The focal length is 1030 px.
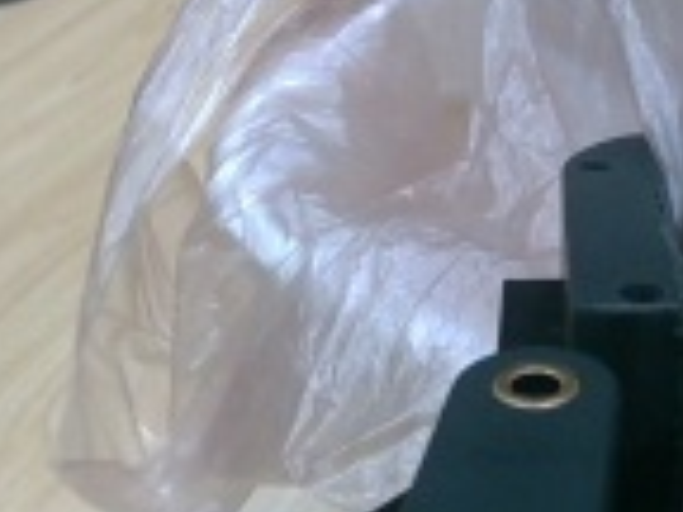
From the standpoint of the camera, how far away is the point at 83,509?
31.8cm

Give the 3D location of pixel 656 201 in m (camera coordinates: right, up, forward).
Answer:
(0.030, 0.005, 0.095)

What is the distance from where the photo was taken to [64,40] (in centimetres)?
50.4

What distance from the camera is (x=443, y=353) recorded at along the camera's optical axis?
14.2cm

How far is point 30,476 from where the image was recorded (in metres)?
0.33

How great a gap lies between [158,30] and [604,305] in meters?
0.44

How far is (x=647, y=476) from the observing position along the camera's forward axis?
8.3 centimetres

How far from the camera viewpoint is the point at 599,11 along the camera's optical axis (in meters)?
0.12

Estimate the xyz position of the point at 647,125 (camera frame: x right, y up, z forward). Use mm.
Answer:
(34, 15, 111)

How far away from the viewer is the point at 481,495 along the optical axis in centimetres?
6.4

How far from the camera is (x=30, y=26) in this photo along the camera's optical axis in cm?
51.9

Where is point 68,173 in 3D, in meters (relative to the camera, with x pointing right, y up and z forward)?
(-0.102, 0.033, 0.432)

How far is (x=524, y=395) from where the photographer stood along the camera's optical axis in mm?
75
